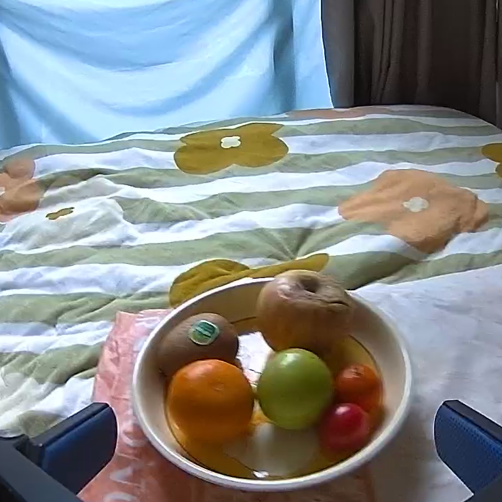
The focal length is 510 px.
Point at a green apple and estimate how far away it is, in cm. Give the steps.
Location: (294, 389)
Edges: (277, 425), (313, 353)
Apparent size = √((313 − 277)² + (425 − 353)²) = 80 px
Physical size ≈ 5.3 cm
Depth = focal length × physical size / apparent size = 510 × 5.3 / 80 = 33.8 cm
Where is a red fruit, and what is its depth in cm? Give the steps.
Location: (346, 425)
Edges: (319, 427), (371, 427)
Apparent size = 371 − 319 = 52 px
Physical size ≈ 3.4 cm
Depth = focal length × physical size / apparent size = 510 × 3.4 / 52 = 33.3 cm
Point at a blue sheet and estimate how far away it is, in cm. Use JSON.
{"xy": [177, 27], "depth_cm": 139.3}
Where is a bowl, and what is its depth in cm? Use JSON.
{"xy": [234, 300], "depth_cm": 42.6}
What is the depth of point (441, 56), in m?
1.438
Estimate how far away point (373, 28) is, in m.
1.385
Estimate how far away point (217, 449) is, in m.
0.330
